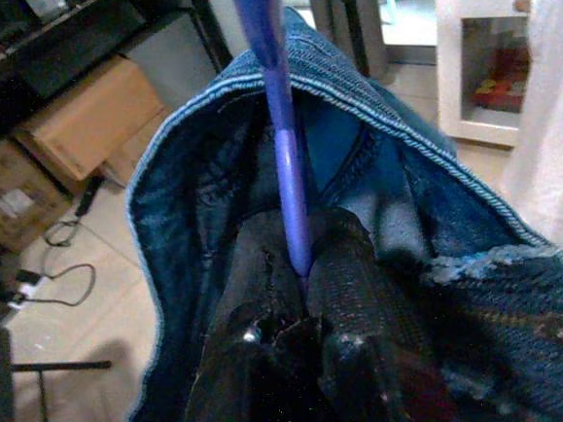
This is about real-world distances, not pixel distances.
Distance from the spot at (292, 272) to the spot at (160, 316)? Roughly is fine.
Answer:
69 millimeters
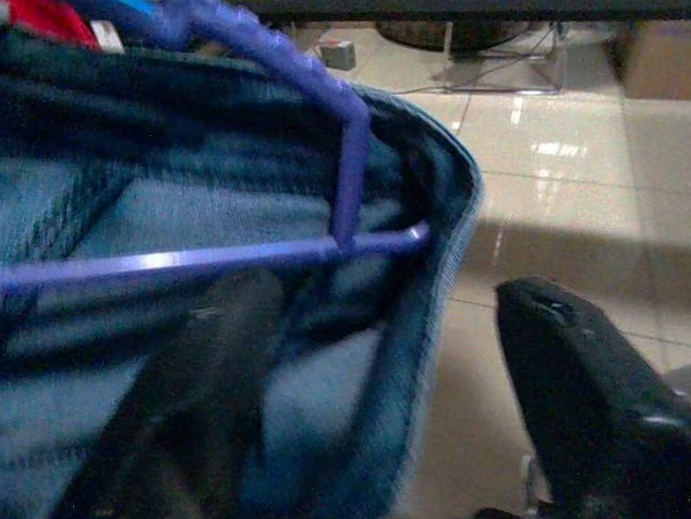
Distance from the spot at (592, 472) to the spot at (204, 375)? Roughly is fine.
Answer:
58 millimeters
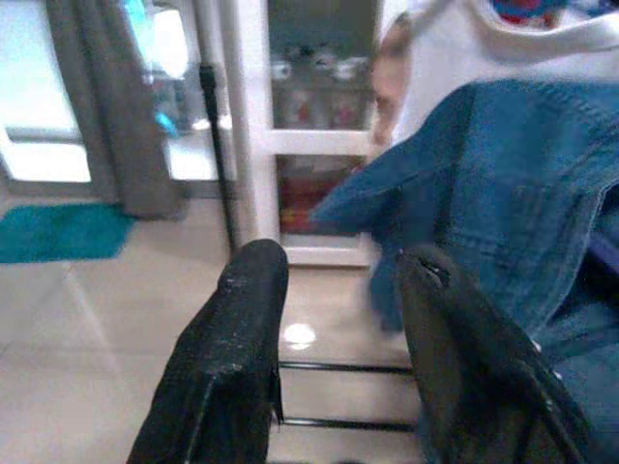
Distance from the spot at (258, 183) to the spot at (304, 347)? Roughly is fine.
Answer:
426 millimeters
